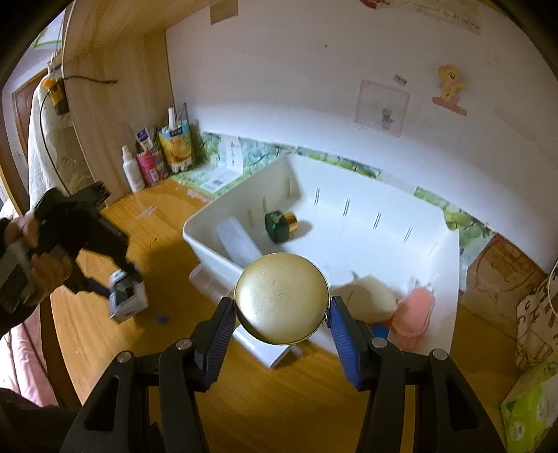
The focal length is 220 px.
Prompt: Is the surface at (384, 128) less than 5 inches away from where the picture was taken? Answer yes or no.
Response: No.

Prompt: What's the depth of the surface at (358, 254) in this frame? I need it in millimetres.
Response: 312 millimetres.

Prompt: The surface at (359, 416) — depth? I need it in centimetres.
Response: 16.3 centimetres, roughly.

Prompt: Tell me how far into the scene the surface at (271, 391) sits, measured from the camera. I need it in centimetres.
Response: About 18.9 centimetres.

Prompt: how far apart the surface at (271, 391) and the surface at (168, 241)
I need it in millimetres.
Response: That's roughly 293 millimetres.

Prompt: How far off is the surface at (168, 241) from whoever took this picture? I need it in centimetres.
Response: The surface at (168, 241) sits about 34.3 centimetres away.

